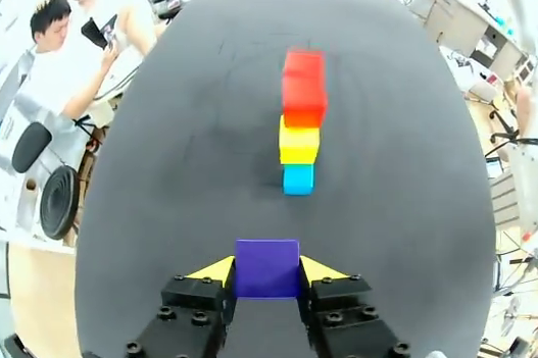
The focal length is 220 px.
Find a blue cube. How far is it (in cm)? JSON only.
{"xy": [298, 175], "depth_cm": 21.7}
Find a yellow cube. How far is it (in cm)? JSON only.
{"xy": [298, 142], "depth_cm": 16.5}
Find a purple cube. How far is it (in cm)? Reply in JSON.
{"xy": [266, 262], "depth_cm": 10.5}
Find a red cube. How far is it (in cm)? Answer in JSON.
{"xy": [302, 87], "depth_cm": 15.0}
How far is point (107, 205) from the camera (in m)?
0.26
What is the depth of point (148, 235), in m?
0.24
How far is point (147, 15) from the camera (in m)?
0.69
